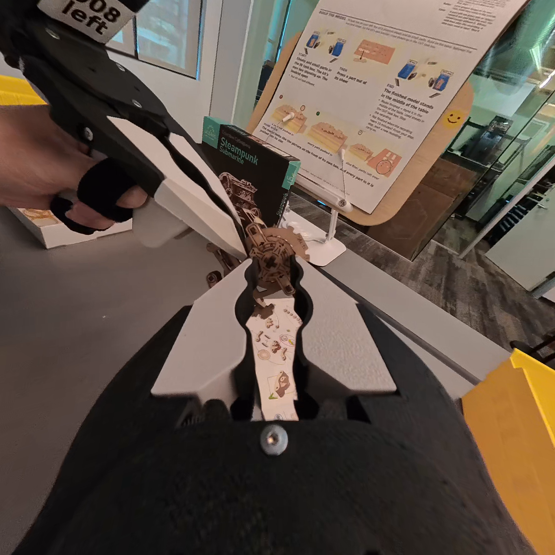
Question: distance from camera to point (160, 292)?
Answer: Its depth is about 30.6 cm.

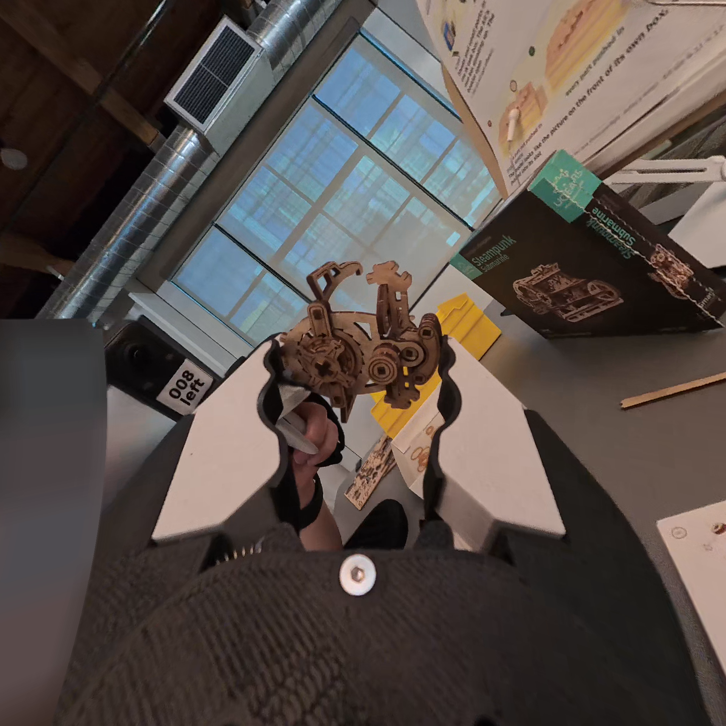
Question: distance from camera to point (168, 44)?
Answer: Its depth is about 224.8 cm.

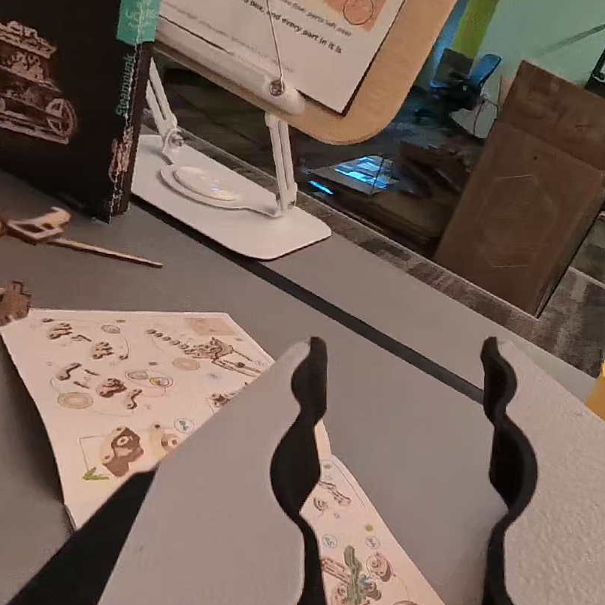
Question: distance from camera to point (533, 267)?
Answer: Its depth is about 272.0 cm.

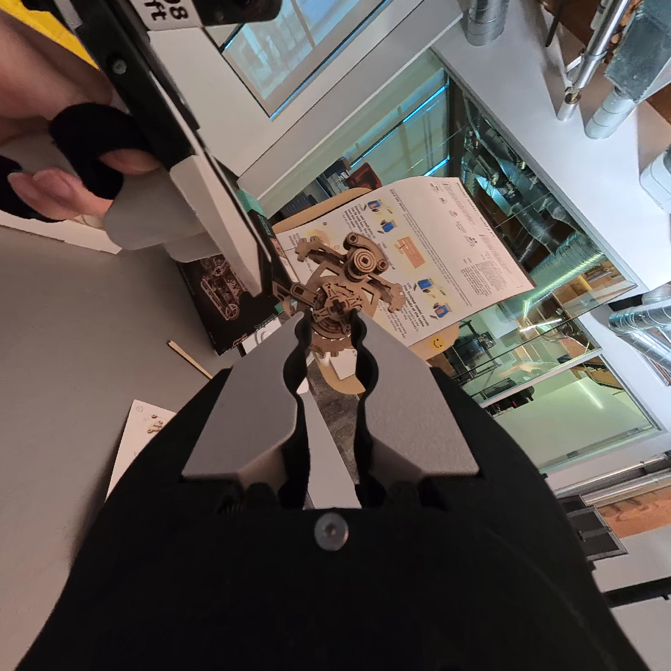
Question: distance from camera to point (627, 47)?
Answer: Its depth is about 163.1 cm.

